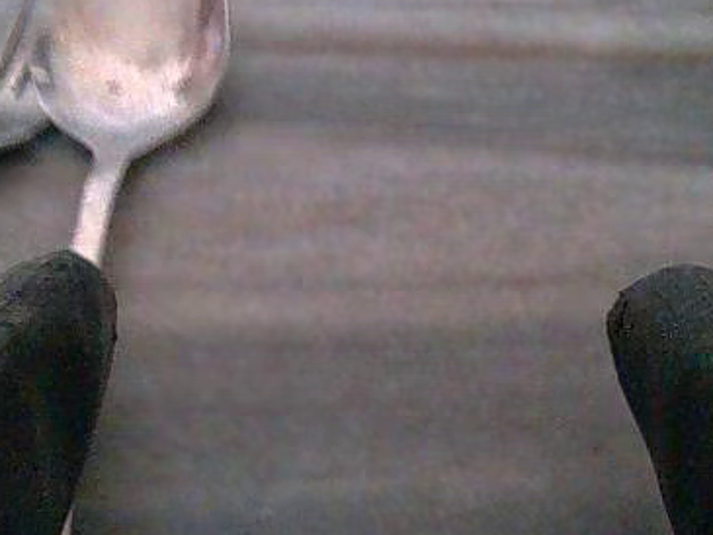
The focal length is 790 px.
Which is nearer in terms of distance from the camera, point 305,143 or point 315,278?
point 315,278

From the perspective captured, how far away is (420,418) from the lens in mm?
107

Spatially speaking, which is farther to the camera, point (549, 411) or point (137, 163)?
point (137, 163)

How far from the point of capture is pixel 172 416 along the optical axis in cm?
10.4

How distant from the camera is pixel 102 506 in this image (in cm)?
9.5

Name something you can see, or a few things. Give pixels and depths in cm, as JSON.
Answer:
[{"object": "spoon", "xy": [131, 34], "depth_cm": 15.6}]

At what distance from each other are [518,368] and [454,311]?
13mm

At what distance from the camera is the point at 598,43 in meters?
0.175

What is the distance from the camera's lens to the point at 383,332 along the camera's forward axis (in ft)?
0.381

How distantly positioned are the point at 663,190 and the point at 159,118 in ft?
0.304

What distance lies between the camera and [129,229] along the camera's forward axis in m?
0.127

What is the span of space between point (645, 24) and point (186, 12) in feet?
0.342

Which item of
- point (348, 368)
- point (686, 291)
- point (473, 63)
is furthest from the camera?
point (473, 63)

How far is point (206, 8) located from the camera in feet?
0.529

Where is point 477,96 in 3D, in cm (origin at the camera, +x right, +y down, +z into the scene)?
(2.4, -3.5, 15.9)

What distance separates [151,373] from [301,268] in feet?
0.096

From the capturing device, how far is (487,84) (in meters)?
0.162

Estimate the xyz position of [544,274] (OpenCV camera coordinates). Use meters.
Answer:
(0.029, 0.001, 0.126)
